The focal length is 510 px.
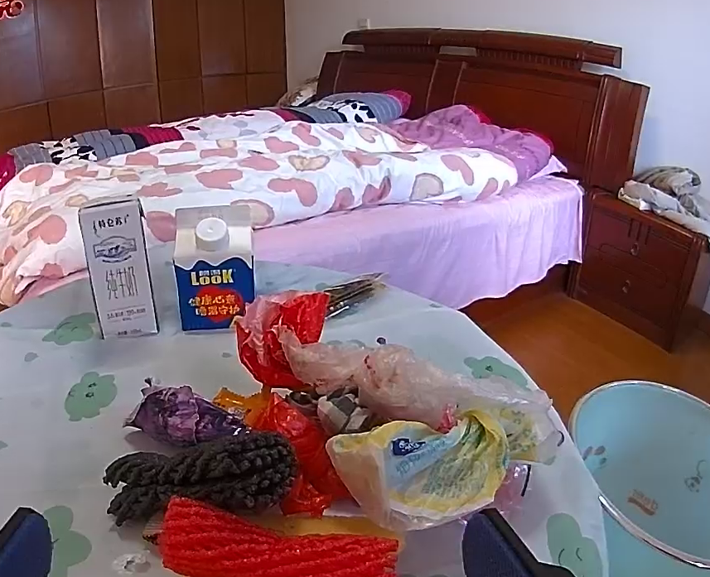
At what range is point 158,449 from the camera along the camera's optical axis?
31.4cm

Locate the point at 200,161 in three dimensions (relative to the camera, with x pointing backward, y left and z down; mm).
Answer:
(-1376, 422, -369)

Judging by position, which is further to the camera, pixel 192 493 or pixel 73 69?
pixel 73 69

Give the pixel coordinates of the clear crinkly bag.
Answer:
(388, 370)

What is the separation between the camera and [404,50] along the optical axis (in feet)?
9.01

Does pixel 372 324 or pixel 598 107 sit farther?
pixel 598 107

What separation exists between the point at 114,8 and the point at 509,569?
3.72 meters

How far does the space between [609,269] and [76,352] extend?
1987 millimetres

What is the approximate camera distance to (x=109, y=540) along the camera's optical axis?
24.0cm

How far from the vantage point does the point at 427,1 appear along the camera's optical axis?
268.8 cm

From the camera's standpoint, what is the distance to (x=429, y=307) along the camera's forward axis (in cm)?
50.3

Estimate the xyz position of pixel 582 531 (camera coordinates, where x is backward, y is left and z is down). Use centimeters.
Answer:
(-26.2, -14.4, 13.7)

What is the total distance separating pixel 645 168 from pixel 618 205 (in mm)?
348

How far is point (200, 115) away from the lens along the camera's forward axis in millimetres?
3504

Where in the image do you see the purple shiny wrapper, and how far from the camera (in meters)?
[177, 413], 0.280 meters

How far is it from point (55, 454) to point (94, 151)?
5.538 ft

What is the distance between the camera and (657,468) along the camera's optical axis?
1.482 feet

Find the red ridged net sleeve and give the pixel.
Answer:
(276,556)

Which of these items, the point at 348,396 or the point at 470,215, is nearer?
the point at 348,396

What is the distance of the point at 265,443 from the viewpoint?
0.756ft
